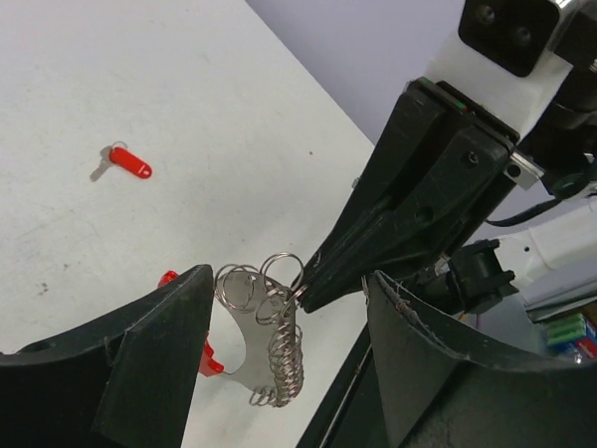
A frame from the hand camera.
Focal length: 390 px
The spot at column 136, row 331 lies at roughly 8.4 cm from the camera.
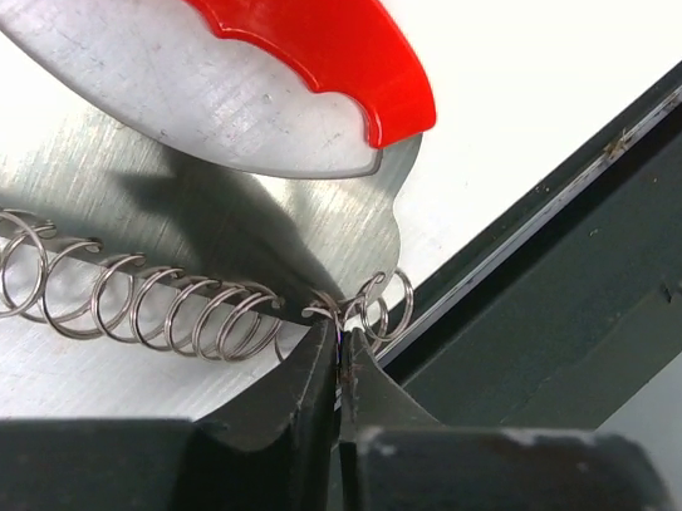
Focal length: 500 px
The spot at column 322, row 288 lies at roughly 15.1 cm from the camera.
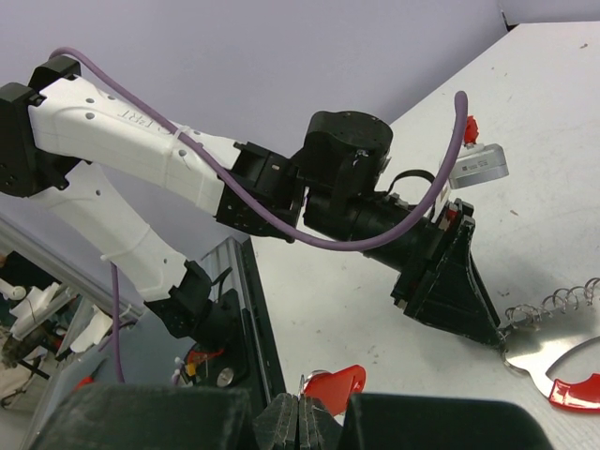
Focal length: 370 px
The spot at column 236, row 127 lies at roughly 66.8 cm from the camera.
